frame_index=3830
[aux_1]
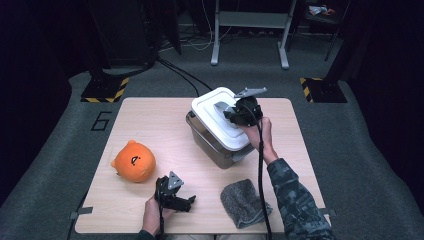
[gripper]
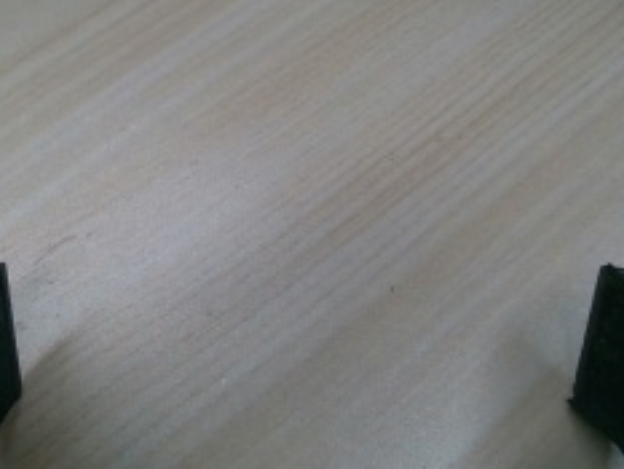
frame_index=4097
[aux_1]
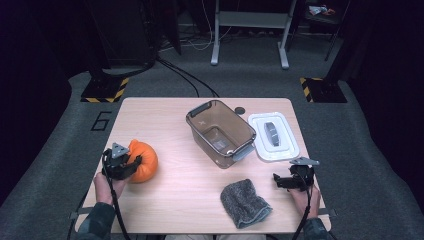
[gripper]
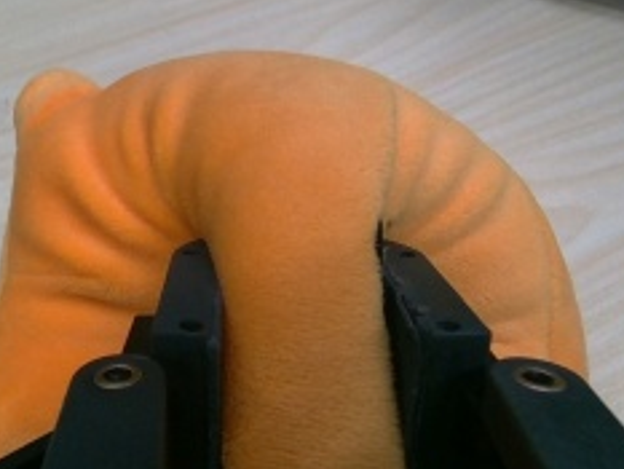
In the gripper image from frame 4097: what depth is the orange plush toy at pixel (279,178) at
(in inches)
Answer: Approximately 3.6 inches
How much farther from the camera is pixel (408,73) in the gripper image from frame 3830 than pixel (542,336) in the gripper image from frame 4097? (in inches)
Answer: 1.3 inches
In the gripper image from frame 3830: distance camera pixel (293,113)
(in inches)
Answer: Approximately 5.0 inches
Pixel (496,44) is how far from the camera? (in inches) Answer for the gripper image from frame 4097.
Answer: Approximately 10.6 inches
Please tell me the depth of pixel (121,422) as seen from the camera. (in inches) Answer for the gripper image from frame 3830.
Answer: Approximately 3.7 inches
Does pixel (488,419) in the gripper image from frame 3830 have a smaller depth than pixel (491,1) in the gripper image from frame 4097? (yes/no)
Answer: Yes
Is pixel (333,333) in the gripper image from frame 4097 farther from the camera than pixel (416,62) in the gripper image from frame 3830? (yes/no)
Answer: No
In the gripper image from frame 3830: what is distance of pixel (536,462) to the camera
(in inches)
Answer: Approximately 3.9 inches
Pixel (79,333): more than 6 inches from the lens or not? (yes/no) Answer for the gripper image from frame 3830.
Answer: No
